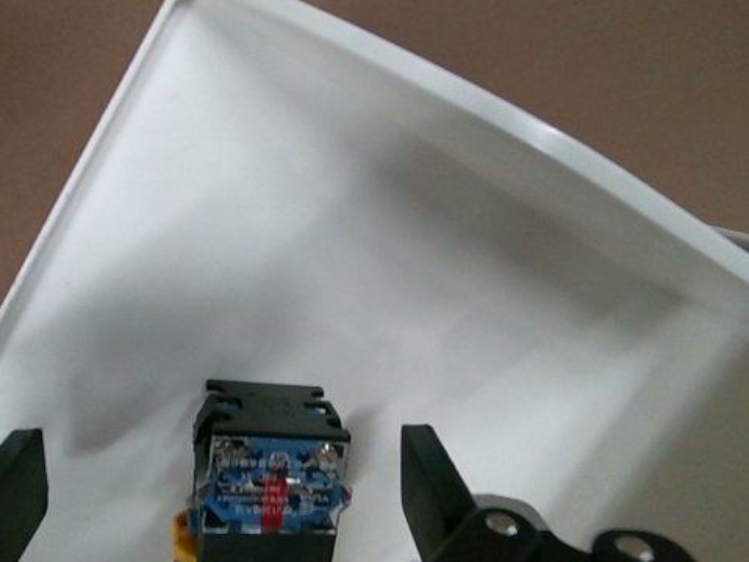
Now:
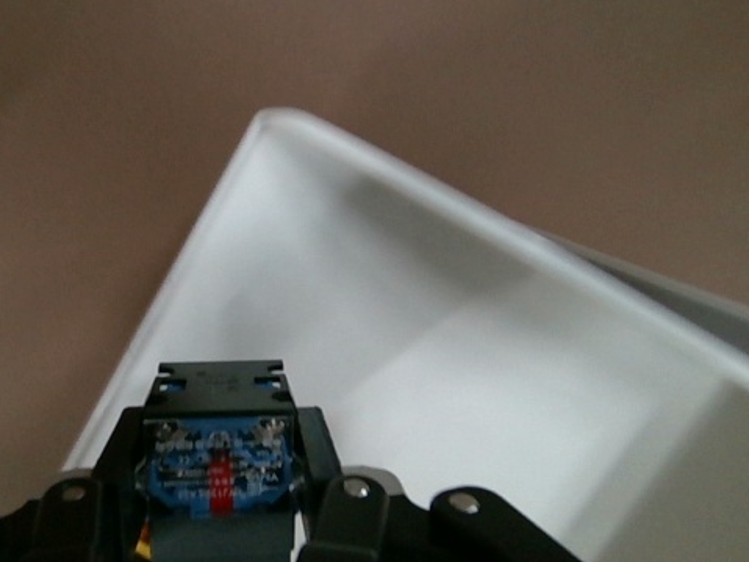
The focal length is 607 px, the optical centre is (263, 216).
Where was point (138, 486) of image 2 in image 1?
on the gripper
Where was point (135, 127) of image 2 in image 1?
[65, 56]
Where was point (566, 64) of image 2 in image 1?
[551, 0]
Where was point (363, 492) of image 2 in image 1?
on the gripper
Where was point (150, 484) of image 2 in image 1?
on the gripper
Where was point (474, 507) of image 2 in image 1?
on the gripper
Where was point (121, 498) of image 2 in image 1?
on the gripper
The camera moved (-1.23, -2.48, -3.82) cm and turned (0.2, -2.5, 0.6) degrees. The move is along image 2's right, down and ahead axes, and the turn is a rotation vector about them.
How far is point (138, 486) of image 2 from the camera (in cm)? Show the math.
Match in image 1: it moves with the camera, so can't triangulate
Estimated depth ≈ 13.6 cm
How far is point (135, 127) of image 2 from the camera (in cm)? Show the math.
Match in image 1: (65, 56)
Lens distortion: small
Corrected for the turn = (65, 56) rotated by (-0.2, 2.5, -0.6) degrees = (92, 62)
Shift in y = 62 - 127 = -65 px
Pixels from centre = 62 - 216 = -154 px
Depth = (focal length × move down - pixels from centre × move ahead) / shift = (607 × (-2.48) - (-154) × (-3.82)) / (-65) = (-1505.36 - 588.28) / (-65) = -2093.64 / (-65) = 32.2 cm
